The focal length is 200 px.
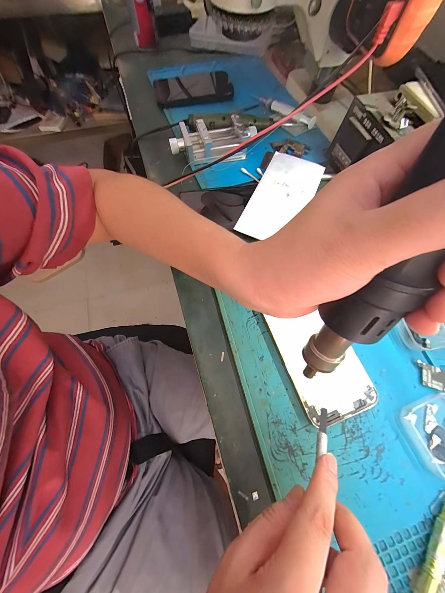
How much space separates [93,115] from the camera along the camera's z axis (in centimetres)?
68.9

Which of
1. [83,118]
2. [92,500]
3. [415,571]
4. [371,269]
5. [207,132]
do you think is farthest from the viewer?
[83,118]

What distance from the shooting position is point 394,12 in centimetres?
17.7

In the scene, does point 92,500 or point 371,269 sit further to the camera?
point 92,500

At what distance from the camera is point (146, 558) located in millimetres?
332

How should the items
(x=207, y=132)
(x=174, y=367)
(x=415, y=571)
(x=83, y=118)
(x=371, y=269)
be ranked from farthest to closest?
1. (x=83, y=118)
2. (x=174, y=367)
3. (x=207, y=132)
4. (x=415, y=571)
5. (x=371, y=269)

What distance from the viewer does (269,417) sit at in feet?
0.67

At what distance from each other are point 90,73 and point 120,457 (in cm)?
108.5

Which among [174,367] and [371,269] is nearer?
[371,269]

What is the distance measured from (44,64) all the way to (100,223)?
3.578 ft

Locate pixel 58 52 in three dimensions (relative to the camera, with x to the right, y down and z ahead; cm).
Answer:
(-54.2, -80.5, 67.7)

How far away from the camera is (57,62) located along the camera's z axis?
0.72 metres

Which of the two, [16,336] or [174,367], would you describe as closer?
[16,336]

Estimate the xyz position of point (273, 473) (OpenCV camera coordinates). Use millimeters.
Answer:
(47, 162, 188)

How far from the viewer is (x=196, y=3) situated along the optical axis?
1.537 feet

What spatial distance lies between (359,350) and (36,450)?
367 millimetres

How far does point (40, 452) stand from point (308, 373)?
286 mm

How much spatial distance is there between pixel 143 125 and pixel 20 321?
45.7 cm

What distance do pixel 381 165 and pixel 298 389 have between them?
19.3 centimetres

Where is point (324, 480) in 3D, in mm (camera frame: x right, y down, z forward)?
(70, 127, 141)

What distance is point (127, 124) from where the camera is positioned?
27.85 inches

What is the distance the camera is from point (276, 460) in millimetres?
192

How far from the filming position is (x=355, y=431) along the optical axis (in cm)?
20.3
